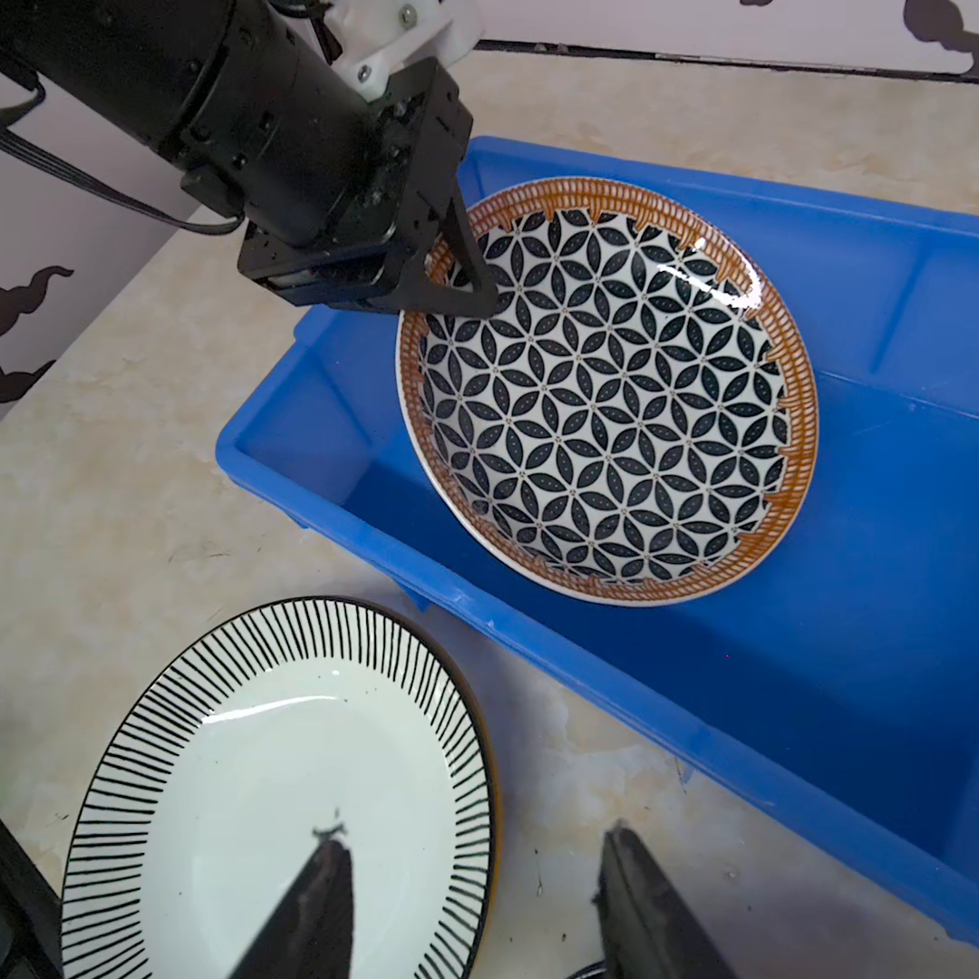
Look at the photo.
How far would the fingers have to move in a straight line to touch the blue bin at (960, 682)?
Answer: 26.8 cm.
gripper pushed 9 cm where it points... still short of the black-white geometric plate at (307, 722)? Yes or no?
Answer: Yes.
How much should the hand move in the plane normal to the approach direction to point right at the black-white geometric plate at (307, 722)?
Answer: Left 8.6 cm, down 15.6 cm.
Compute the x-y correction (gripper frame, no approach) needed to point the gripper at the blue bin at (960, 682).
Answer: Right 21.1 cm, down 8.9 cm.
